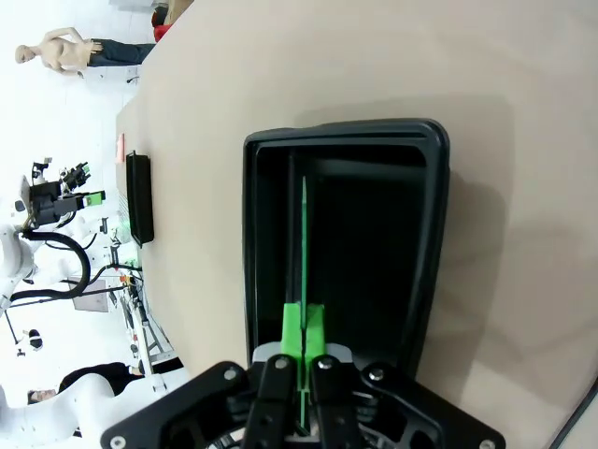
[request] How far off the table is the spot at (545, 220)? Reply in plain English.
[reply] The spot at (545, 220) is 0.0cm above the table.
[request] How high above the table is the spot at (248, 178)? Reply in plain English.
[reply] Relative to the table, the height of the spot at (248, 178) is 2.9cm.
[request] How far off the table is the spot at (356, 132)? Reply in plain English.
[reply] Relative to the table, the height of the spot at (356, 132) is 2.9cm.
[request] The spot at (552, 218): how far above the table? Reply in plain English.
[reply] Measured up from the table, the spot at (552, 218) is at 0.0cm.
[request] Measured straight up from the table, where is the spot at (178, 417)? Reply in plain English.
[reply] Measured up from the table, the spot at (178, 417) is at 11.5cm.
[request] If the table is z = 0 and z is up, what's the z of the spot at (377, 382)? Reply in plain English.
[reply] The spot at (377, 382) is 5.8cm above the table.
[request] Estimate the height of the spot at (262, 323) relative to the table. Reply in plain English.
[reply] Measured up from the table, the spot at (262, 323) is at 2.2cm.
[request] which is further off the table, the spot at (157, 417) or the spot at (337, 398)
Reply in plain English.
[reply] The one that's higher is the spot at (157, 417).
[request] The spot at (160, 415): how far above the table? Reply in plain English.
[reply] Measured up from the table, the spot at (160, 415) is at 12.0cm.
